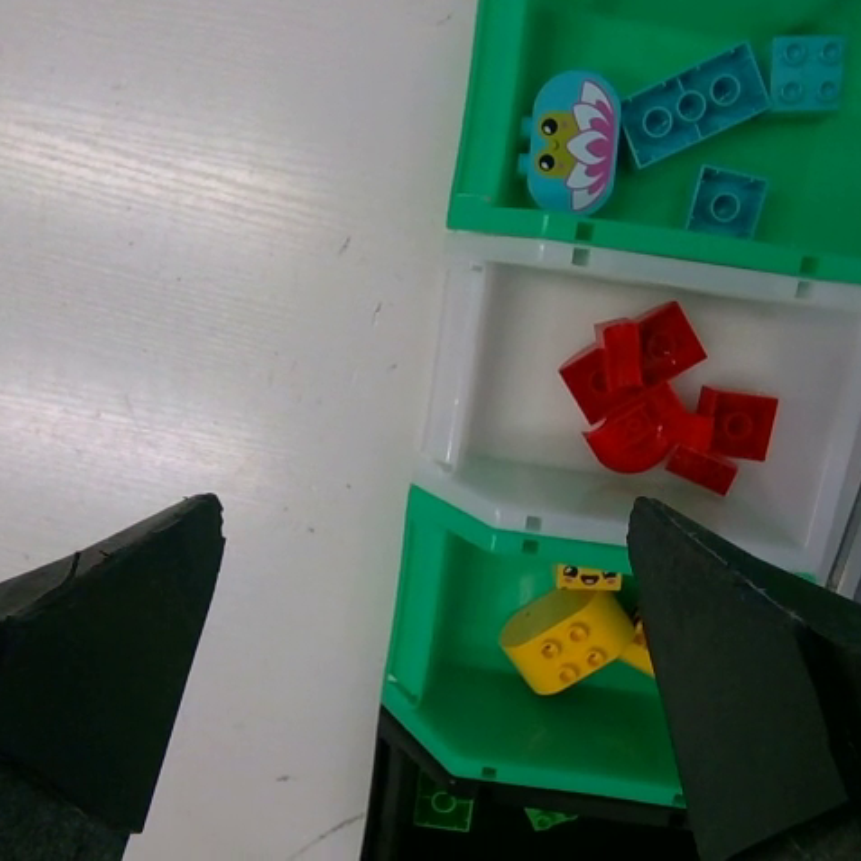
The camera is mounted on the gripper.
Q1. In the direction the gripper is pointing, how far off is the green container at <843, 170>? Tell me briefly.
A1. About 8.0 inches along the axis.

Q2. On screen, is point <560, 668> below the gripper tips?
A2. Yes.

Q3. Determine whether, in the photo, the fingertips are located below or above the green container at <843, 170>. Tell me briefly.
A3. In the photo, the fingertips are below the green container at <843, 170>.

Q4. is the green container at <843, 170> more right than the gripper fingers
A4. Yes

